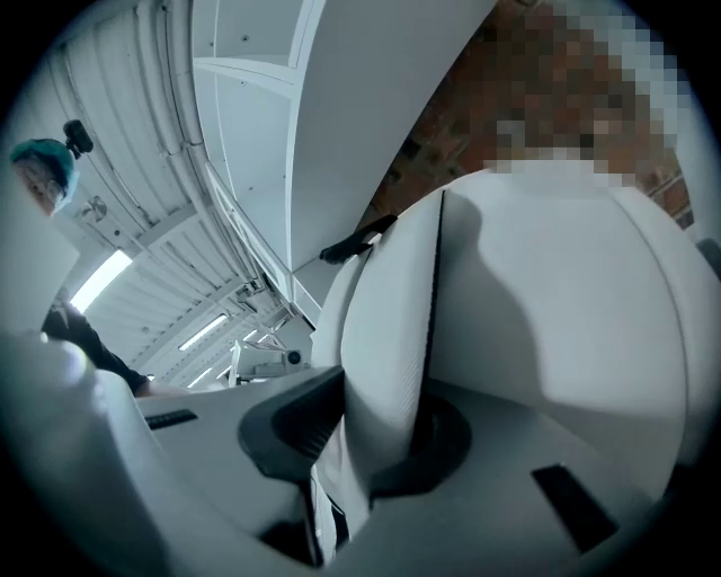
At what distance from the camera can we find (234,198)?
0.446 meters

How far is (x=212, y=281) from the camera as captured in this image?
2.445 metres

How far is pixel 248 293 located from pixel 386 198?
12.048ft

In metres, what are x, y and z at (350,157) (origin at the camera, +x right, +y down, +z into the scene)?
(-0.011, -0.193, 0.220)

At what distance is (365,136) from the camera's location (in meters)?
0.198

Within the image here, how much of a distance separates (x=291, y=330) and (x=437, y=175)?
270.5 centimetres

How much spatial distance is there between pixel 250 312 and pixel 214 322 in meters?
0.995

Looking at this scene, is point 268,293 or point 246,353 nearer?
point 246,353

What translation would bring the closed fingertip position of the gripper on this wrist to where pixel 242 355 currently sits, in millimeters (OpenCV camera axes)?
(-137, 33, 74)

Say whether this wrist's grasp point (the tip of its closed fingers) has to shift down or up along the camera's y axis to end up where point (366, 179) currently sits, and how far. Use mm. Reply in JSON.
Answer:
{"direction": "up", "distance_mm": 267}

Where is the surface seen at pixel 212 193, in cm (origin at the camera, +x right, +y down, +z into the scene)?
(-122.7, -78.4, 107.0)

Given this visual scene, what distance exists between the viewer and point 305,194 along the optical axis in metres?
0.225

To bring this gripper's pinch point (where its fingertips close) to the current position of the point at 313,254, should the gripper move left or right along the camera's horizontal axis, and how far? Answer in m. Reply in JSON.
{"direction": "left", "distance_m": 0.112}

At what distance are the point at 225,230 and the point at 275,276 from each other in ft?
5.003

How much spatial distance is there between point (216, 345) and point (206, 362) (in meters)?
0.674

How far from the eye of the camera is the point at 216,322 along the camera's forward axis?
2.759 metres

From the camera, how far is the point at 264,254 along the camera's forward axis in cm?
45.8

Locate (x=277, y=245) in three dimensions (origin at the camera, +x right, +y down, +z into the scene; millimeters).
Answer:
(-227, -116, 450)

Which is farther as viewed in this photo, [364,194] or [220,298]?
[220,298]

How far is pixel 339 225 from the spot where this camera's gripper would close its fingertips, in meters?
0.372

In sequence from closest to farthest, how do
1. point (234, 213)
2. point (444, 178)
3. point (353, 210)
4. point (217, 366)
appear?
point (444, 178) → point (353, 210) → point (234, 213) → point (217, 366)

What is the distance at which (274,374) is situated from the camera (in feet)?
0.627

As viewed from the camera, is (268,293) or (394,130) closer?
(394,130)

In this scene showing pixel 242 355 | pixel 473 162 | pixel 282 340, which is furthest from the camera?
pixel 282 340

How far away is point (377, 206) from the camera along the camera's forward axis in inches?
19.12

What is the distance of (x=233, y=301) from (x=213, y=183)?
11.055 feet

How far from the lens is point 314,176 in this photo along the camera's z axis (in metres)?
0.206
